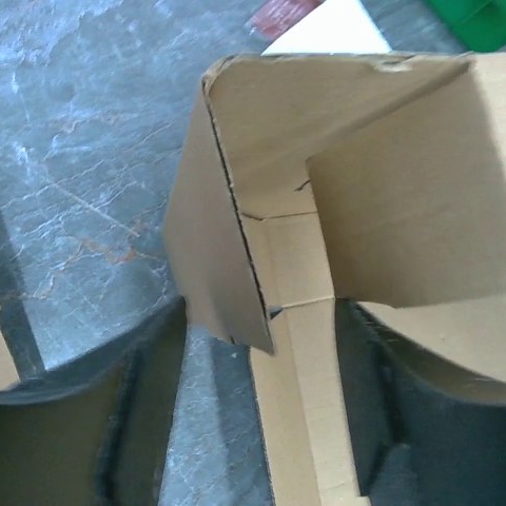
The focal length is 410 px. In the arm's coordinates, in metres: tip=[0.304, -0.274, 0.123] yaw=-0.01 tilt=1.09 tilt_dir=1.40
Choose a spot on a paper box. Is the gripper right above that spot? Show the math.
Paper box: at (417, 187)
Going straight down, the gripper lands at: (206, 319)
Offset right in the picture ~ 0.031 m
Offset up in the picture ~ 0.030 m
Picture right, in the arm's axes = (cos(yaw), sin(yaw)) = (cos(-0.01), sin(-0.01)) = (1.000, -0.010)
Picture up, in the arm's axes = (-sin(yaw), cos(yaw)) = (0.010, 1.000)
Move = offset right * picture right + offset up * picture up = 0.031 * (1.000, -0.010) + 0.030 * (0.010, 1.000) = (0.031, 0.030) m
Target = tip + move = (0.304, -0.274) + (0.031, 0.030) = (0.335, -0.244) m
Length of the move = sqrt(0.031**2 + 0.030**2) = 0.043 m
Lined up (within 0.02 m)? 0.043 >= 0.02, so no
